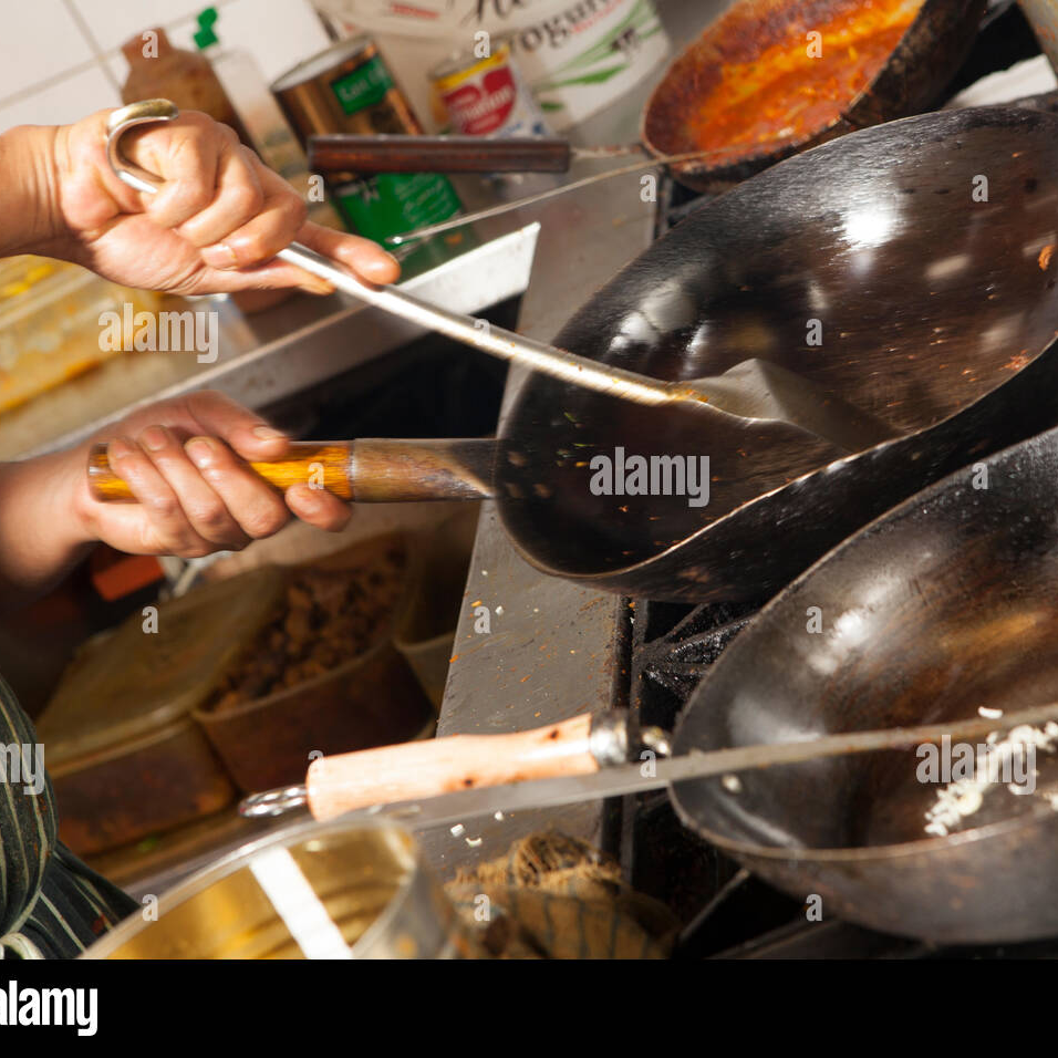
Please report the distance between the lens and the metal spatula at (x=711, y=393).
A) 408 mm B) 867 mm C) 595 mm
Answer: B)
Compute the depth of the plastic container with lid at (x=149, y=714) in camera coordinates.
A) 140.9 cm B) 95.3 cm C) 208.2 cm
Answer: A)
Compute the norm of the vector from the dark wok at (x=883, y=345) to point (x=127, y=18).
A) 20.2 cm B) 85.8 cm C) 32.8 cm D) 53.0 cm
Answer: B)
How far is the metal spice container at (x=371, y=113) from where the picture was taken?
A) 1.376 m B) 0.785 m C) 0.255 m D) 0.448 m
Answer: A)
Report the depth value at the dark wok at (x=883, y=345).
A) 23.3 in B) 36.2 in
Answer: B)
